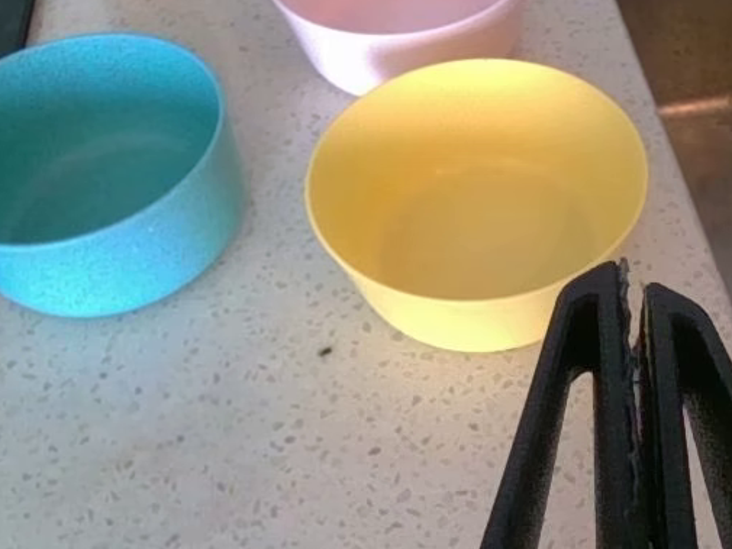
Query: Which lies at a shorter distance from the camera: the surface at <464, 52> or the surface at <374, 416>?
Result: The surface at <374, 416>
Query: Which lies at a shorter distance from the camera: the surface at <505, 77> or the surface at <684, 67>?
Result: The surface at <505, 77>
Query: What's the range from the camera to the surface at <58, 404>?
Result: 359 mm
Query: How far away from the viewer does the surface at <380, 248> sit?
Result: 370 mm
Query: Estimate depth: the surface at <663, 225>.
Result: 369 mm
